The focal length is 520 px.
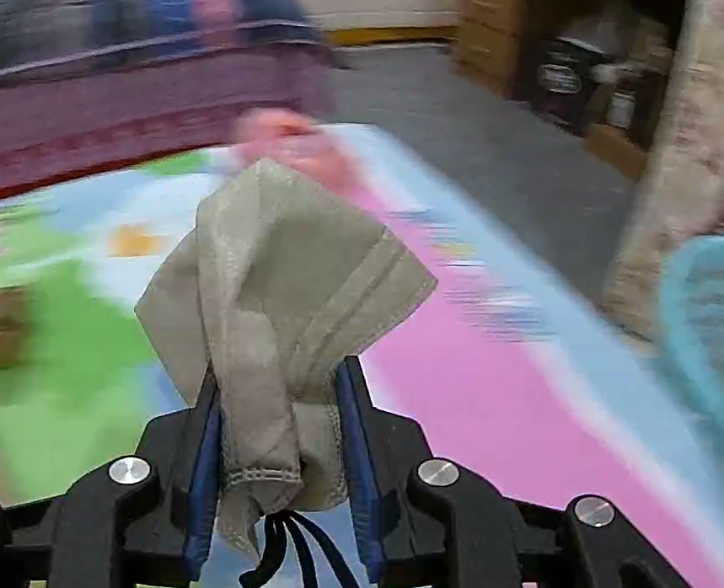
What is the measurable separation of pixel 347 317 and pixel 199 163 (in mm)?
337

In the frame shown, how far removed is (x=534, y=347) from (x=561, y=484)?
0.09m

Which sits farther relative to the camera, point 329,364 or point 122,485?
point 329,364

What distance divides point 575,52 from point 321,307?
194.4 cm

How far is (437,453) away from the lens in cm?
23.7

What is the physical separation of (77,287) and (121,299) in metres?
0.04

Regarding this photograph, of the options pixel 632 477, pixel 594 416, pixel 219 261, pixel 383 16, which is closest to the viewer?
pixel 219 261

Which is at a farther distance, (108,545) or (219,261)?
(219,261)

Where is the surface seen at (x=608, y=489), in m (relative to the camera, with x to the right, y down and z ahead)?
(0.123, 0.096, 0.221)

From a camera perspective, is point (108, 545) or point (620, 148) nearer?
point (108, 545)

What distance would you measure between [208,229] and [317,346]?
3.8 centimetres

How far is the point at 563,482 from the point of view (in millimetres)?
226

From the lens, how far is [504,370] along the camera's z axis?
0.903ft

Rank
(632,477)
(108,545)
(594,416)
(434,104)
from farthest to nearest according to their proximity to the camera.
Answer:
(434,104) → (594,416) → (632,477) → (108,545)

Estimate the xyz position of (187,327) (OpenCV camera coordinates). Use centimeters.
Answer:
(-4.3, 0.9, 12.5)

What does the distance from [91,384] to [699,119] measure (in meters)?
0.85

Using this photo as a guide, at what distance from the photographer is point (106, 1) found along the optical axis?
2.811ft

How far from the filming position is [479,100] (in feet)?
6.44

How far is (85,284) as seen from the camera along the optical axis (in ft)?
0.98

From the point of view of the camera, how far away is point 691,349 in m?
0.27

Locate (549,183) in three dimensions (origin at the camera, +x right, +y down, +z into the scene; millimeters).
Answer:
(580, -322, 1490)

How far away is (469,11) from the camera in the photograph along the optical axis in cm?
199.7

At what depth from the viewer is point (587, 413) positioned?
25.6 cm
